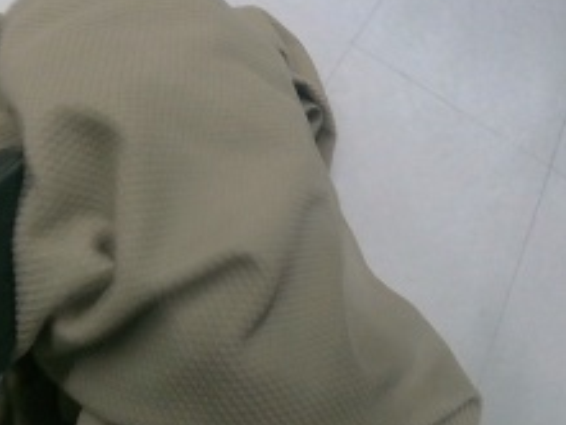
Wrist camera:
The spot at pixel <347, 83> and the spot at pixel <149, 359>: which one is nearer to the camera?
Answer: The spot at pixel <149, 359>
What is the depth value of the spot at pixel <160, 96>? A rough figure will do.
Answer: 8 centimeters
Tell me the distance from the viewpoint to the spot at pixel <49, 303>. A rough figure will do.
Answer: 7 centimeters
Depth estimate for the spot at pixel <303, 308>, please. A rough figure will do.
Answer: 9 centimeters
Is it the spot at pixel <462, 418> or the spot at pixel <423, 88> that's farther from the camera?
Answer: The spot at pixel <423, 88>
The spot at pixel <49, 303> is how far from the spot at pixel <303, 308>? A rough figure will do.
Answer: 4 centimeters
